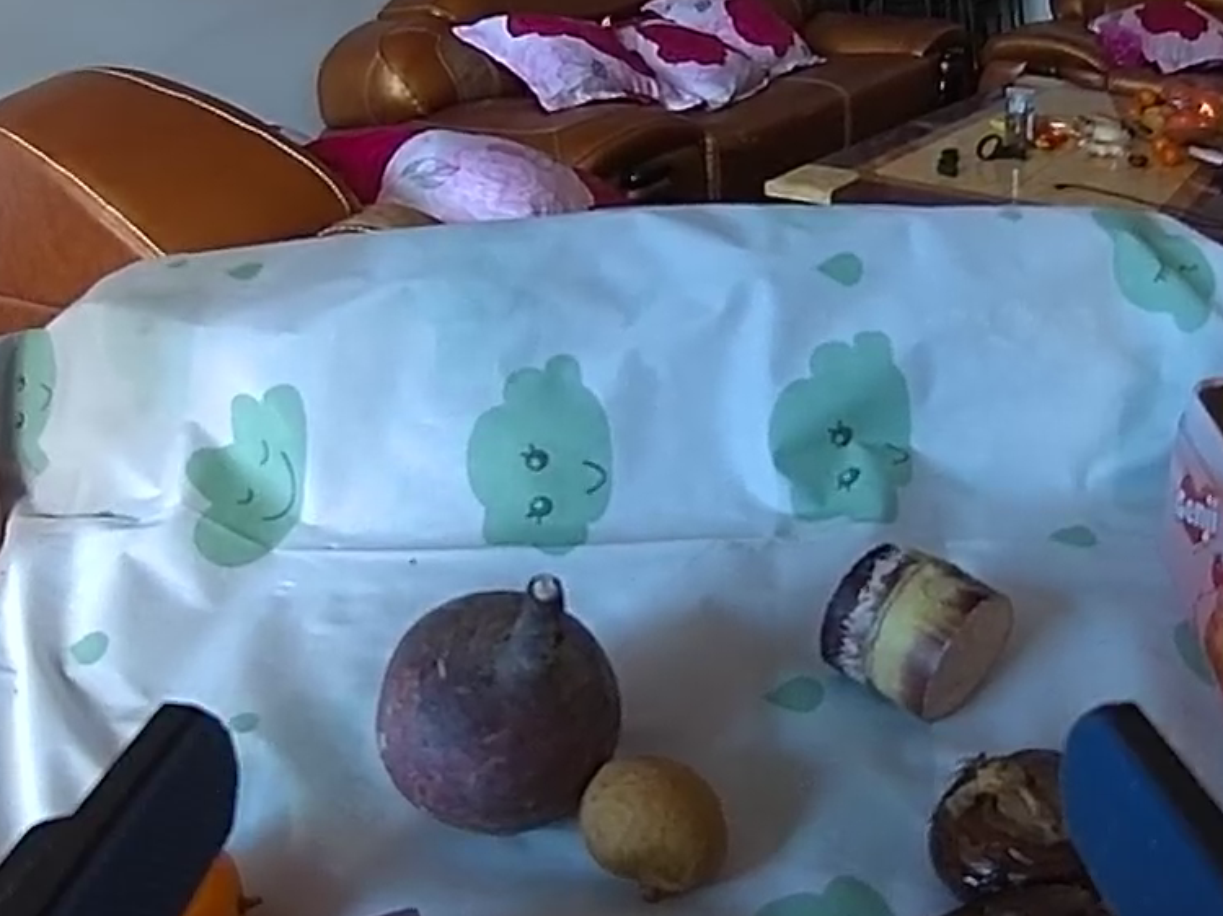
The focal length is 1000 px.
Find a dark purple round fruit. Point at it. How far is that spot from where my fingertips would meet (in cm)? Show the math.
Where the fingertips would meet: pixel (643, 689), depth ≈ 13.1 cm
Dark purple round fruit: pixel (496, 714), depth ≈ 17.7 cm
Ahead = object depth − fingertip depth = 17.7 − 13.1 = 4.6 cm
Right of the fingertips ≈ -2.7 cm
Down from the fingertips ≈ 1.8 cm
Straight-line distance = √(ahead² + right² + down²) = √(4.6² + (-2.7)² + 1.8²) = 5.6 cm
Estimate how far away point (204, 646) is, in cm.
25.1
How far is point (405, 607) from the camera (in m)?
0.265
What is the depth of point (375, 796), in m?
0.203
